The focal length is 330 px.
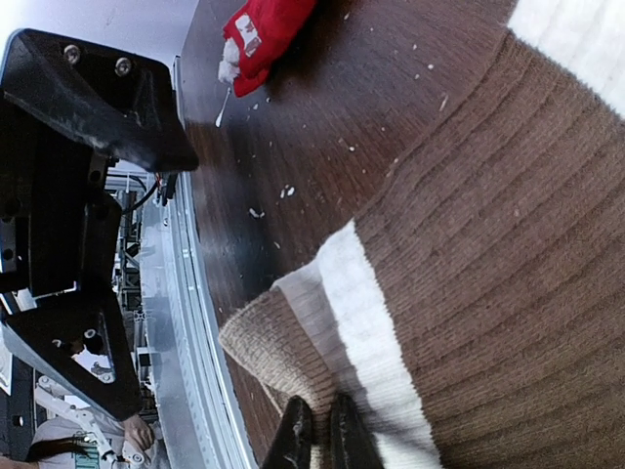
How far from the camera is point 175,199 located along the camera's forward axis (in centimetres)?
34.9

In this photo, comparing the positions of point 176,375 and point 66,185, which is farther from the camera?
point 176,375

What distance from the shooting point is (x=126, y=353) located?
0.125 meters

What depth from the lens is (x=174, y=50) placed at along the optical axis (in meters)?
0.506

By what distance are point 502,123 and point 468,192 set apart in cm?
1.7

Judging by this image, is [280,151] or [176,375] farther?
[176,375]

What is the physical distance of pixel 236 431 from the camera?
0.180 m

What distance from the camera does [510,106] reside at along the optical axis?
56mm

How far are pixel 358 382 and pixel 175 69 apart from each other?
1.921ft

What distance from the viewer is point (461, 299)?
6.5 centimetres

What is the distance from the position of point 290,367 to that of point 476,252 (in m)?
0.057

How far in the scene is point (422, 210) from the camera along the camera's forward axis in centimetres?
7.5

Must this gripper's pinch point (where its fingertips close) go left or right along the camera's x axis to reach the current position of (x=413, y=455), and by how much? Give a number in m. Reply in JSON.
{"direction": "right", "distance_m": 0.023}

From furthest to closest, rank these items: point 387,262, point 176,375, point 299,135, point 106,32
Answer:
point 106,32
point 176,375
point 299,135
point 387,262

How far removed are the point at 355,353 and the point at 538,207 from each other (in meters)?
0.059

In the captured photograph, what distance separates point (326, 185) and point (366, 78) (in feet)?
0.124

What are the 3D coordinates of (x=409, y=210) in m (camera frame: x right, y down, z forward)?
(0.022, -0.005, 0.078)

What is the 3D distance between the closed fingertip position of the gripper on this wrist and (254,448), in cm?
10.1

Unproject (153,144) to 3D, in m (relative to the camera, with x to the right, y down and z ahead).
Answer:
(-0.038, -0.020, 0.069)

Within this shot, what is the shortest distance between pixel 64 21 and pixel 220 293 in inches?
23.81

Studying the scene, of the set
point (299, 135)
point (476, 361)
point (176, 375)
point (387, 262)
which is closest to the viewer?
point (476, 361)

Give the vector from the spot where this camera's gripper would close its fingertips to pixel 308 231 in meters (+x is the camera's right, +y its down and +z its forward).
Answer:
(-0.005, -0.055, 0.027)

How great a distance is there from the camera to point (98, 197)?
0.130 m

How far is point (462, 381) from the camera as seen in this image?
0.062 m

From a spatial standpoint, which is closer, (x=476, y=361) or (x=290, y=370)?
(x=476, y=361)

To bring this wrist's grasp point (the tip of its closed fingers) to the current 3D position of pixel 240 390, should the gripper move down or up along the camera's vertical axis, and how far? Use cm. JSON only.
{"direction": "down", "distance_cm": 3.6}

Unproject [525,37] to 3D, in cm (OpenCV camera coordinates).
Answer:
(4.4, -4.1, 5.2)
